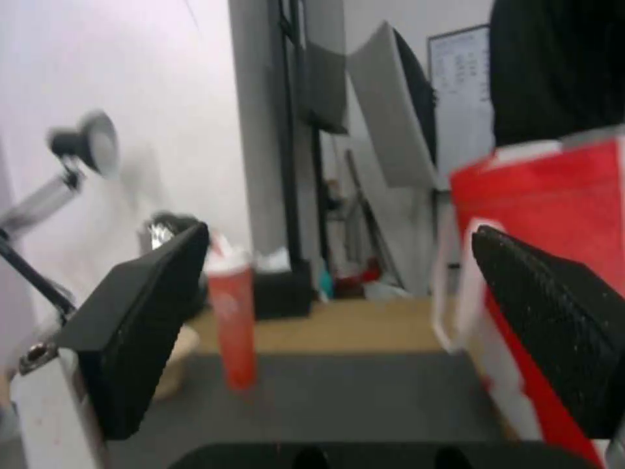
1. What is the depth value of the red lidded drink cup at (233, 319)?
56cm
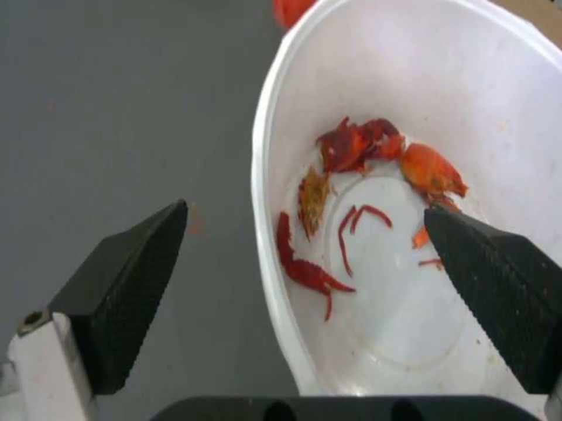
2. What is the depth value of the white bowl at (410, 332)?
20cm
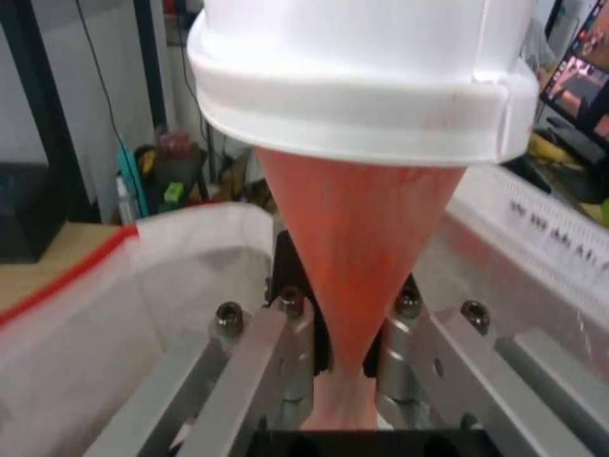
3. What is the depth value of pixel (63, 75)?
74cm
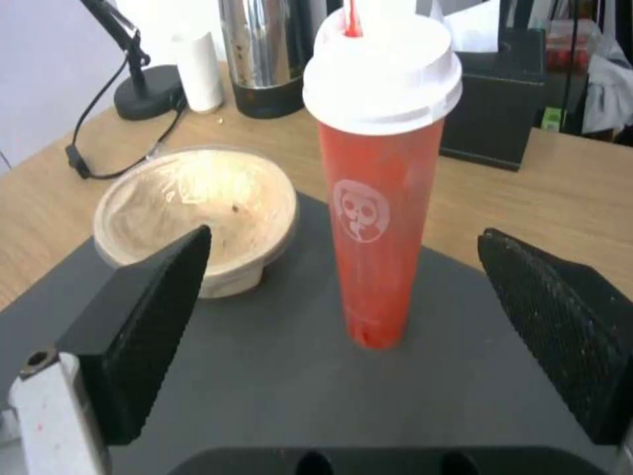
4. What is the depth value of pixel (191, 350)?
30cm
